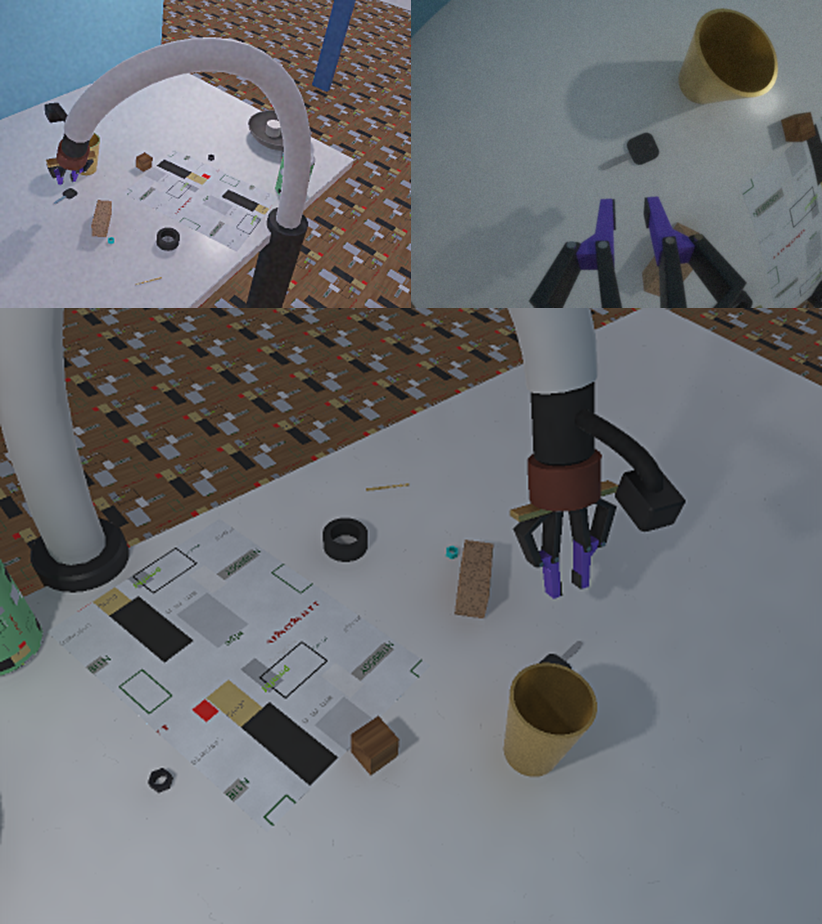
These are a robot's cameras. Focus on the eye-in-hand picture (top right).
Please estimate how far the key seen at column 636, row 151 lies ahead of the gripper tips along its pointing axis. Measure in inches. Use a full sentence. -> Projected onto the approach axis, the distance from the fingertips to the key seen at column 636, row 151 comes to 3.0 inches.
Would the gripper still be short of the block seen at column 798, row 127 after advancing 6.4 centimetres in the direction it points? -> No.
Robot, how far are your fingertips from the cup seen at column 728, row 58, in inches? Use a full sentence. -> The straight-line distance between the gripper tips and the cup seen at column 728, row 58 is 6.2 inches.
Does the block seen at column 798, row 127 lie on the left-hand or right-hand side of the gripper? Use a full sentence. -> Compared with the jaws, the block seen at column 798, row 127 is off to the right.
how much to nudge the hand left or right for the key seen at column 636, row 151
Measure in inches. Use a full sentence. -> The arm's lateral step to align the jaws with the key seen at column 636, row 151 is 0.5 inches to the right.
